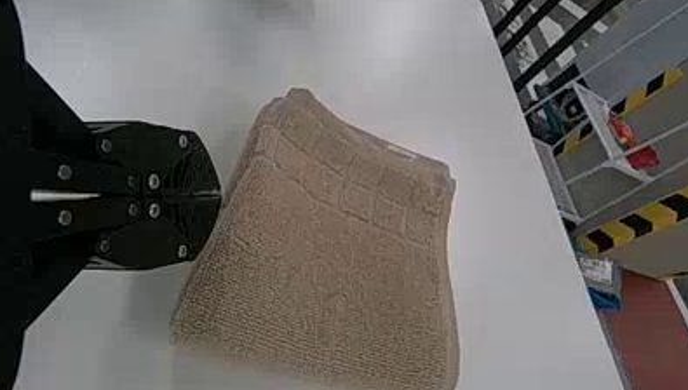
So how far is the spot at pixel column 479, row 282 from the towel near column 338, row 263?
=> around 164 millimeters
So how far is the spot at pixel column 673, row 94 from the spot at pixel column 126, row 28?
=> around 2430 millimeters
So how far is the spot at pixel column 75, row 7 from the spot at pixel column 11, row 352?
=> around 308 millimeters
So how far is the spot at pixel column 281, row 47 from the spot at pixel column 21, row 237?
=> around 347 millimeters
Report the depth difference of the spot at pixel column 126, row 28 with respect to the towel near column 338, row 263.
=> around 43 millimeters
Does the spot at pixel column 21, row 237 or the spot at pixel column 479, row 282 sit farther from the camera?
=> the spot at pixel column 479, row 282
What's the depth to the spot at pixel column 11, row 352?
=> around 94 millimeters
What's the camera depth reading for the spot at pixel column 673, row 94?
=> around 1866 millimeters
